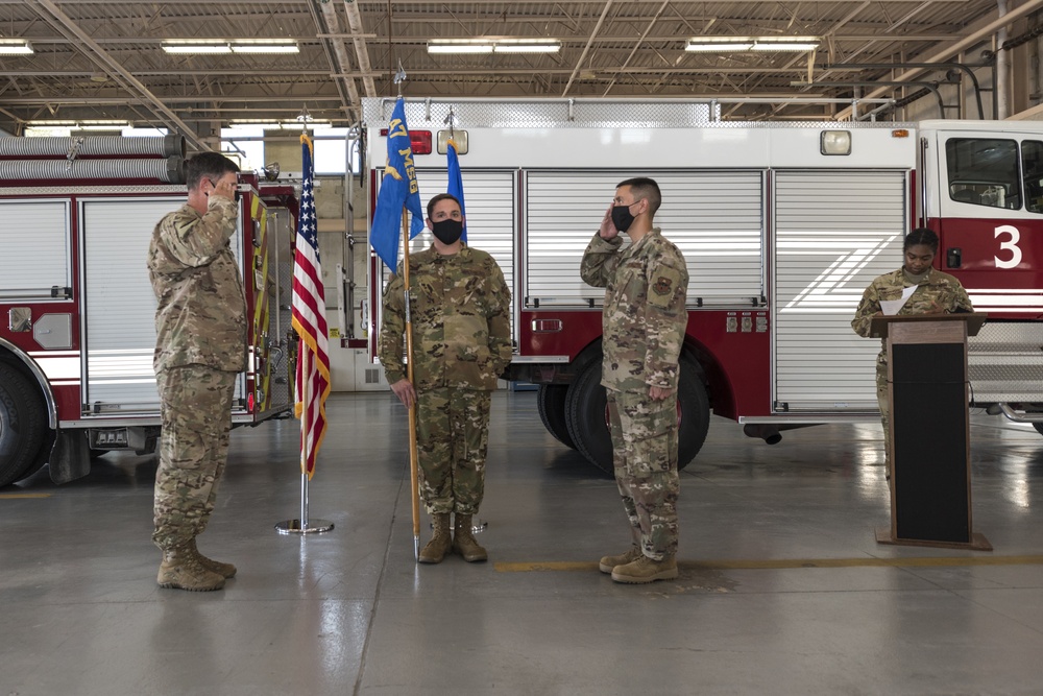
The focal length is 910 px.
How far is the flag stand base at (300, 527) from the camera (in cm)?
562.5
